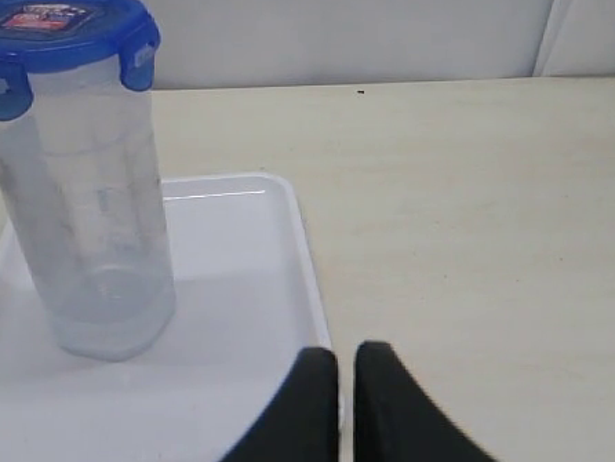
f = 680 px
Give me the difference in range between the point at column 268, row 126 and the point at column 14, row 269, the first being farther. 0.175 meters
Distance of the point at column 18, row 51 from the lens? 0.267 meters
If I'm looking through this camera, how far away is the point at column 444, row 426? 0.085 meters
What's the distance to the point at column 95, row 112 from the camera position? 0.291 meters
Checking: how far is the point at column 441, row 217 from my camera right now? 0.479 meters
Camera distance of the point at column 502, row 208? 0.487 meters
I'm wondering how far the point at column 502, row 208 is from the point at column 14, row 269. 0.331 meters
